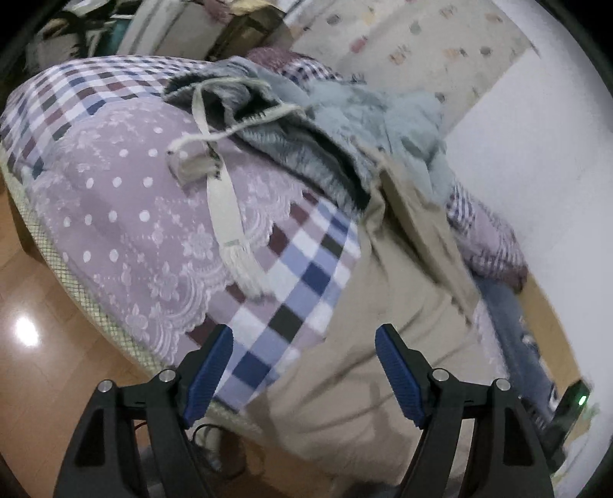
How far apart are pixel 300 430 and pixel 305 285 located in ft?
0.408

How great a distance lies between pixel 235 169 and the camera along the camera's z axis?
0.204m

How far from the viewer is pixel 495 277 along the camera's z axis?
101.6 cm

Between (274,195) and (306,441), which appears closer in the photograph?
(306,441)

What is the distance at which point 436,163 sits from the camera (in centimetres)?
64.9

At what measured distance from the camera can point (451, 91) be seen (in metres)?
0.907

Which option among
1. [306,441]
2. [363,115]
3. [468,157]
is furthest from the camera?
[468,157]

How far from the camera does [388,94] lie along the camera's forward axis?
2.264 ft

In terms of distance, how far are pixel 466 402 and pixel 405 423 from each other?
0.205 m

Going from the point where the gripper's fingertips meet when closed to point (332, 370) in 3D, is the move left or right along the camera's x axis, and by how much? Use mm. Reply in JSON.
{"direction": "right", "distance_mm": 25}

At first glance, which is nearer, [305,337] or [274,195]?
[305,337]

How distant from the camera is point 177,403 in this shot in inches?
2.35

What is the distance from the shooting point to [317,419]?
0.159m

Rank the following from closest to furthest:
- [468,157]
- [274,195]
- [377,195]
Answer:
[274,195] → [377,195] → [468,157]

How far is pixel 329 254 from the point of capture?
0.231 metres

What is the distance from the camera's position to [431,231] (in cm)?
41.1

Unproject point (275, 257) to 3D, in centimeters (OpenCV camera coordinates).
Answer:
(-2.2, -0.6, 19.5)

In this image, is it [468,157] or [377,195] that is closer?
[377,195]

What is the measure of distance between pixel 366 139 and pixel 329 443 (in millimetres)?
659

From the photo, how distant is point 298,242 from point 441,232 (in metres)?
0.374

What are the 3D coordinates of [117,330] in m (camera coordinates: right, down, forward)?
(-0.145, 0.051, 0.139)

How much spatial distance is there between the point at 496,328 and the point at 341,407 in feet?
3.677

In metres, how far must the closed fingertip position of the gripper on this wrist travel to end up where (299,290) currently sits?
0.070

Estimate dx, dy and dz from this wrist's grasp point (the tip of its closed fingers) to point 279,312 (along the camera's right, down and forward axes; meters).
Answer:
(-0.018, 0.003, 0.058)

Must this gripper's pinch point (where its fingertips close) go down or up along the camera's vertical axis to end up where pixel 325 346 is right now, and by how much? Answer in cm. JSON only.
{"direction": "down", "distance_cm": 3.3}

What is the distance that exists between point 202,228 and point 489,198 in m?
1.755

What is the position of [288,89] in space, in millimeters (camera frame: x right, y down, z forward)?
(-19, -255, 273)
